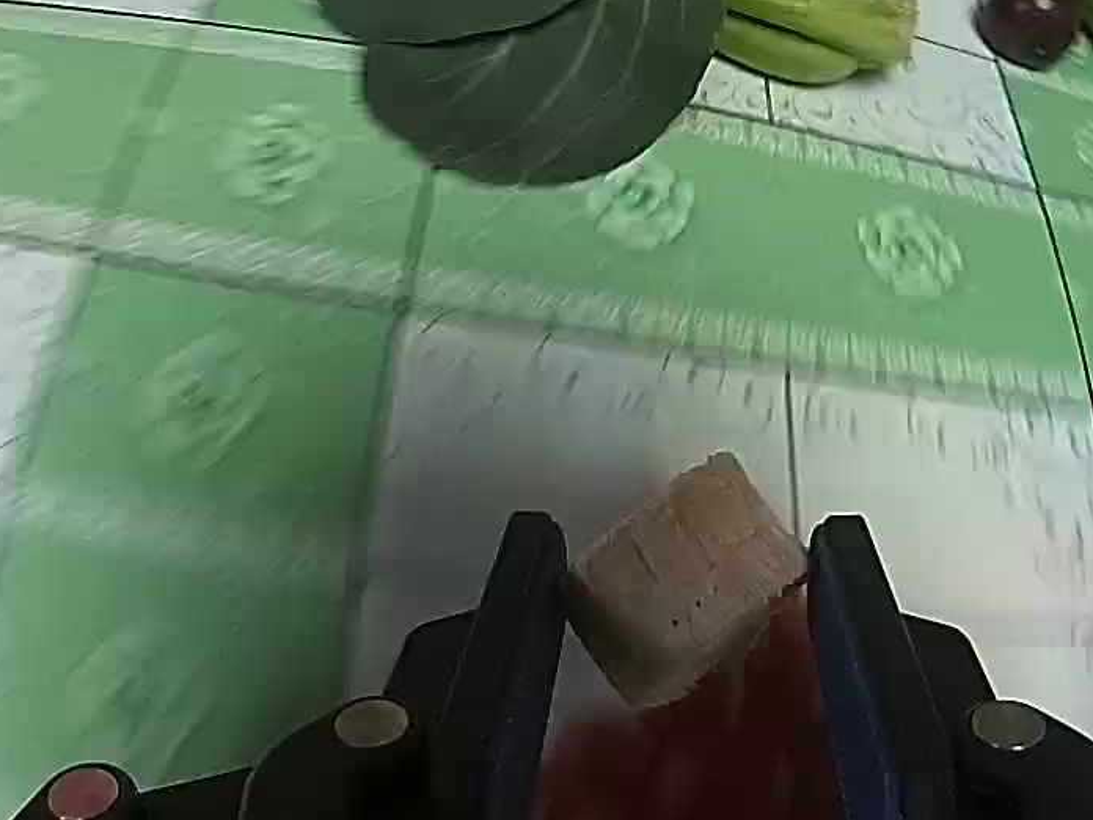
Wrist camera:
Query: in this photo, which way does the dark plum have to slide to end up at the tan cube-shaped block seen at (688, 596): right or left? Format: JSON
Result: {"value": "left"}
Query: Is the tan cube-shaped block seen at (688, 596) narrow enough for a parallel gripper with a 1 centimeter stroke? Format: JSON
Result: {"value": false}
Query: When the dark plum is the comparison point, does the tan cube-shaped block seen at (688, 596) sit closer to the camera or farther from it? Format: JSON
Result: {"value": "closer"}
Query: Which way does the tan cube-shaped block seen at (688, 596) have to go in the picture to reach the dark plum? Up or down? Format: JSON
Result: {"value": "up"}
